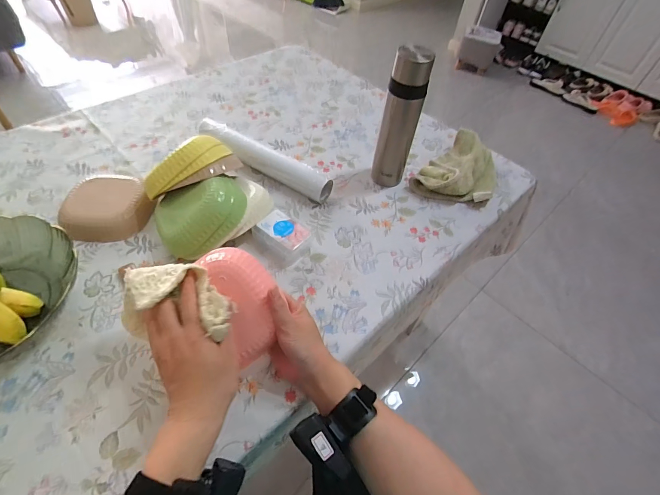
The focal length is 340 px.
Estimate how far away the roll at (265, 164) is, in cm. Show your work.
Opposite edges: (200, 123), (330, 194)
Real size: about 28.5 cm
Apparent size = sqrt((330 - 200)^2 + (194 - 123)^2) = 148 px
Depth = focal length * real size / apparent size = 340 * 28.5 / 148 = 65.5 cm
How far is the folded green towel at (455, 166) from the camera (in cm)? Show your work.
Opposite edges: (409, 181), (496, 181)
Real size: about 17.6 cm
Apparent size = 496 - 409 = 87 px
Depth = focal length * real size / apparent size = 340 * 17.6 / 87 = 68.8 cm
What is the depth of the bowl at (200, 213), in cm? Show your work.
Opposite edges: (160, 237), (245, 194)
Real size: about 14.7 cm
Apparent size = sqrt((245 - 160)^2 + (237 - 194)^2) = 95 px
Depth = focal length * real size / apparent size = 340 * 14.7 / 95 = 52.6 cm
